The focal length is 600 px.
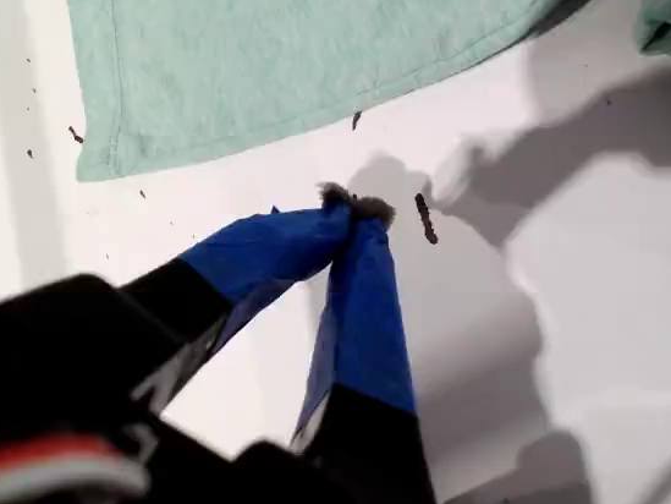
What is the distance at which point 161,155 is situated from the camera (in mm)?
219

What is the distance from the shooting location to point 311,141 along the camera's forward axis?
0.611ft

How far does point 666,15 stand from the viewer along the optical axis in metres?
0.13

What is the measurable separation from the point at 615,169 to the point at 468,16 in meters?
0.05

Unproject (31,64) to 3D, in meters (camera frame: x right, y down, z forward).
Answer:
(-0.124, -0.076, 0.247)

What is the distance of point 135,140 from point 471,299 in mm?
138

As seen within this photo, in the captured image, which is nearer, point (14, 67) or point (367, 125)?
point (367, 125)

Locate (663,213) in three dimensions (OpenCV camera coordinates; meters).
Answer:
(0.075, -0.009, 0.138)

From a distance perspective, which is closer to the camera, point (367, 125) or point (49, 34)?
point (367, 125)

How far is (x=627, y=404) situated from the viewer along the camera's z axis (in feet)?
0.49

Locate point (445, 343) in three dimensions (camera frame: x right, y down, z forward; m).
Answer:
(0.032, 0.026, 0.172)

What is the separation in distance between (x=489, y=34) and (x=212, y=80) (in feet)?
0.31

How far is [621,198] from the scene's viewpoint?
14.2 centimetres

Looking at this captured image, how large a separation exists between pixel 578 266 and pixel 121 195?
0.17m

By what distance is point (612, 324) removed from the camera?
0.15 metres

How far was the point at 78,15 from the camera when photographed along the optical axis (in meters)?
0.23

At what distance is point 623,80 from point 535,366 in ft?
0.24

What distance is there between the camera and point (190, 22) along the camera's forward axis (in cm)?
20.3

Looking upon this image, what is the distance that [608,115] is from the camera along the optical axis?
0.461 feet

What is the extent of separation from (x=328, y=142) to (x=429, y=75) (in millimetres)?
38

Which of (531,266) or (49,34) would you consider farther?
(49,34)
